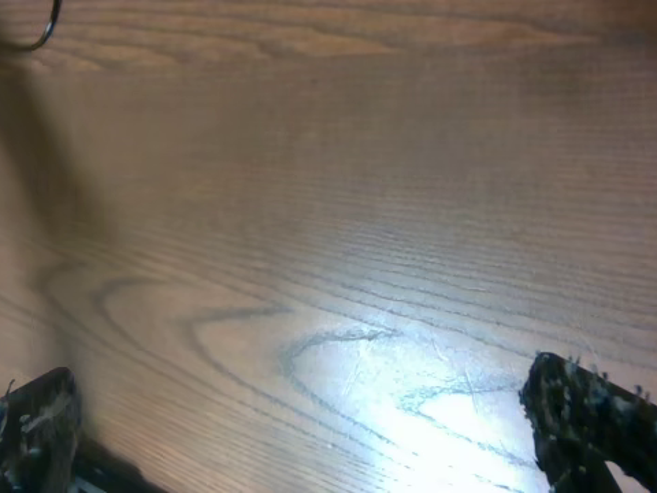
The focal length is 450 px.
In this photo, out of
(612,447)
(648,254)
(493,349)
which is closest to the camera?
(612,447)

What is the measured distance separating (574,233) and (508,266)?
3.8 centimetres

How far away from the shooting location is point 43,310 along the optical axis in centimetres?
44.7

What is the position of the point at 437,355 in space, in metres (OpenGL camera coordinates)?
(0.068, -0.069, -0.289)

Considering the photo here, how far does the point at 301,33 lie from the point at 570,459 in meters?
0.294

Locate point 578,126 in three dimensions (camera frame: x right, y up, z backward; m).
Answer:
(0.133, 0.064, -0.248)

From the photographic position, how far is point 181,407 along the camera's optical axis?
0.380 metres

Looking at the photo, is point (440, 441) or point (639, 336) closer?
point (639, 336)

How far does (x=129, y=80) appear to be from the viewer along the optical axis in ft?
1.212

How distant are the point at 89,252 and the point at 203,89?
19.7 centimetres

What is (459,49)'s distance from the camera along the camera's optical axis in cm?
26.7

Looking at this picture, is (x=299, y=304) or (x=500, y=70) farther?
(x=299, y=304)

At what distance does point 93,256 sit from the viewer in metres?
0.407

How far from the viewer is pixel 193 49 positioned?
34.0 centimetres

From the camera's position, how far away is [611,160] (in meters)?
0.244

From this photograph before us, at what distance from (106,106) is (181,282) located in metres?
0.176

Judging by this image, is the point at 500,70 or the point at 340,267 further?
the point at 340,267

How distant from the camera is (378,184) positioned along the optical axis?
0.963 feet

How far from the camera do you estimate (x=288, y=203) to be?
0.321 m

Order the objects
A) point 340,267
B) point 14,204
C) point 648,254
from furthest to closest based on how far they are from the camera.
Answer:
1. point 14,204
2. point 340,267
3. point 648,254

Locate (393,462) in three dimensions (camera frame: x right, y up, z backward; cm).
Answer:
(4.4, -14.7, -30.7)

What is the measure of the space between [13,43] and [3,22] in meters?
0.027

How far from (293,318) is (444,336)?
10.7cm
